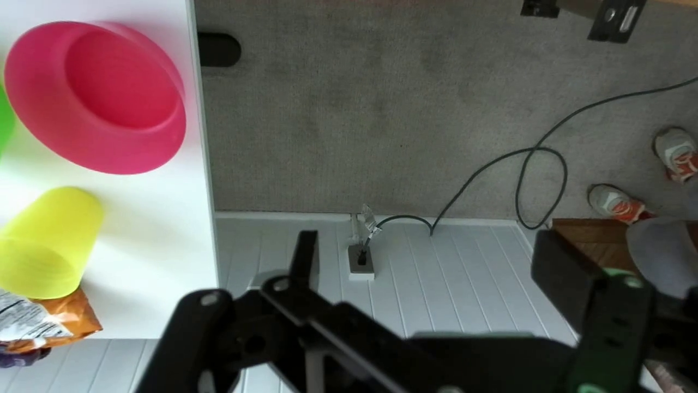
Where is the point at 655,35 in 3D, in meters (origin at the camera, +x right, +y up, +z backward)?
(0.853, 0.459, -1.121)

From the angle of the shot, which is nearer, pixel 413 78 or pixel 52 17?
pixel 52 17

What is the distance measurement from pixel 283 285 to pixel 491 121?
1.251 meters

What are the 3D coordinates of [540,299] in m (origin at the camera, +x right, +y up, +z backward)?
(0.582, -0.311, -1.233)

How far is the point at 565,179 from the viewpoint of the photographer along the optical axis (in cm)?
140.8

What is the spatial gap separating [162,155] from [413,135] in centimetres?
100.2

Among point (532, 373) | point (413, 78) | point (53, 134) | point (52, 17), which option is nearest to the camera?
point (532, 373)

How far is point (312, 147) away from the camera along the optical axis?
125.7 centimetres

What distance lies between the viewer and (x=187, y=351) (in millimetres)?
89

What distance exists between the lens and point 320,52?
1084 mm

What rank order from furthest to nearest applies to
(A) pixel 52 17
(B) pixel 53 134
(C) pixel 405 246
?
(C) pixel 405 246
(B) pixel 53 134
(A) pixel 52 17

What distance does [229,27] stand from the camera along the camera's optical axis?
1030 mm

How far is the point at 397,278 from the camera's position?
48.65 inches

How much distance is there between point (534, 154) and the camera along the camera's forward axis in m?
1.334

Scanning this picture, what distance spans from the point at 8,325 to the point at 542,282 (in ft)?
1.725

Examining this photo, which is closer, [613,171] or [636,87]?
[636,87]

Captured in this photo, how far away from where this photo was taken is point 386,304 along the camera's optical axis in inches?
45.29

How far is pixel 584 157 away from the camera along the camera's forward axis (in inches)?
53.47

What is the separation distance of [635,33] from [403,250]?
911 millimetres

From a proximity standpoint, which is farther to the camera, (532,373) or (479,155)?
(479,155)

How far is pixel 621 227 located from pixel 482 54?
0.938m

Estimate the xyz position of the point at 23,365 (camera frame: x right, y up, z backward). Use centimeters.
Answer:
(-39.9, -20.2, -48.7)

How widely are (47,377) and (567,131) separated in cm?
152.9
